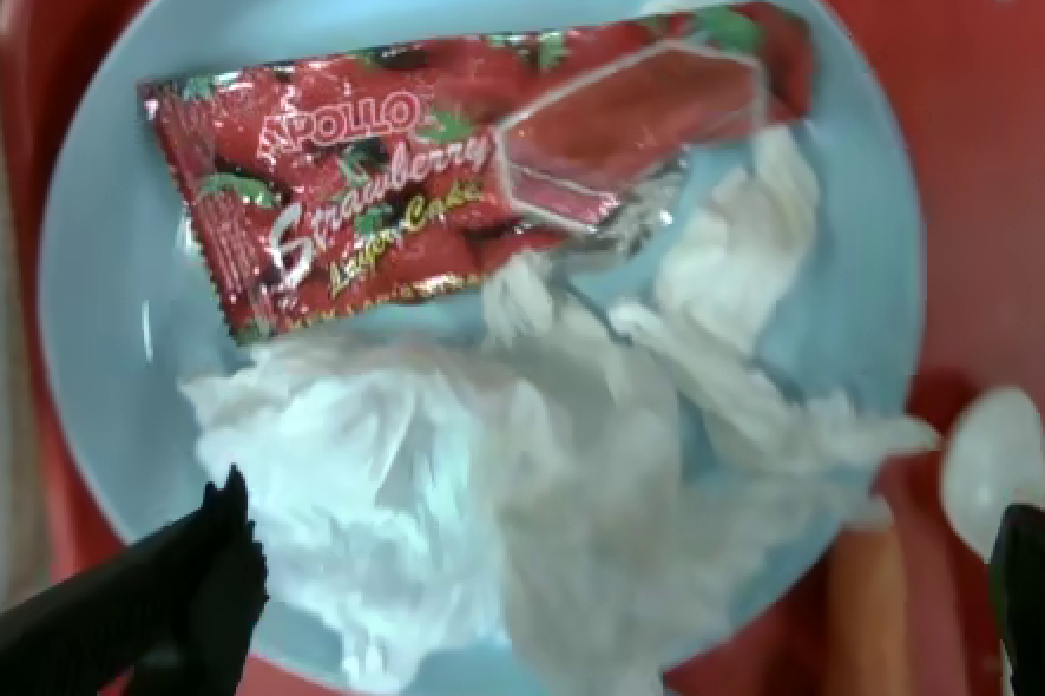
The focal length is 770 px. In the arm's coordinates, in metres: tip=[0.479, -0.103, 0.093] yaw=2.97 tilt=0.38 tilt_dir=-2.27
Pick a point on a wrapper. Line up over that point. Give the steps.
Wrapper: pixel (487, 180)
Going straight down, the gripper lands at: (547, 371)
Error right in the image ≈ -0.014 m
Error up in the image ≈ 0.044 m
Image right, in the arm's axes = (cos(yaw), sin(yaw)) = (cos(2.97), sin(2.97)) = (-0.985, 0.171)
Image up, in the arm's axes = (-sin(yaw), cos(yaw)) = (-0.171, -0.985)
Move = error right × image right + error up × image up = -0.014 × (-0.985, 0.171) + 0.044 × (-0.171, -0.985) = (0.006, -0.046) m
Goal = tip + move = (0.479, -0.103) + (0.006, -0.046) = (0.485, -0.149) m
Distance to move = √(0.006² + (-0.046)²) = 0.046 m
Lined up already (within 0.02 m)? 0.046 ≥ 0.02, so no
